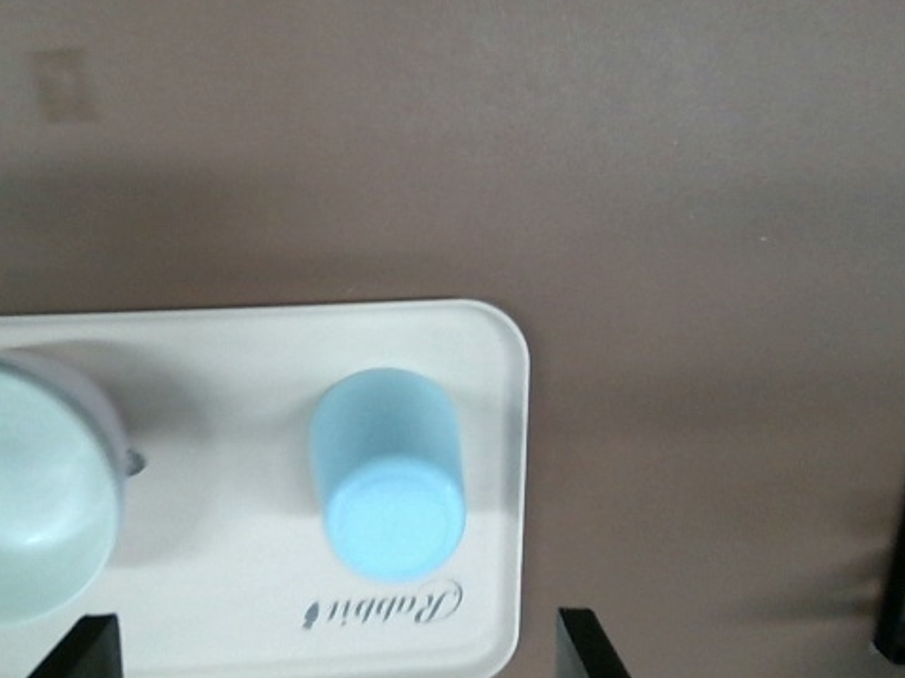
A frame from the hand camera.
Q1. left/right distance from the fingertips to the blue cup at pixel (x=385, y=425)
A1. 0.9 cm right to line up with the blue cup at pixel (x=385, y=425).

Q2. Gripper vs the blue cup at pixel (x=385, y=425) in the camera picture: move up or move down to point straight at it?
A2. Up, toward the blue cup at pixel (x=385, y=425).

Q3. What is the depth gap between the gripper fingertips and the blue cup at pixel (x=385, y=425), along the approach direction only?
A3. It's 14.5 cm.

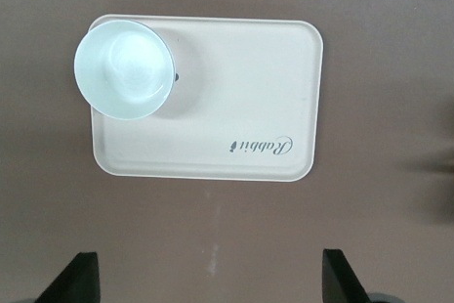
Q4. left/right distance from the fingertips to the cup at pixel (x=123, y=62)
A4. 13.6 cm left to line up with the cup at pixel (x=123, y=62).

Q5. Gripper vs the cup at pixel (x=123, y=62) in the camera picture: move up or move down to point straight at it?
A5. Up, toward the cup at pixel (x=123, y=62).

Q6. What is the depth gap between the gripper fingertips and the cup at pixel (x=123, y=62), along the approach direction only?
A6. It's 33.4 cm.

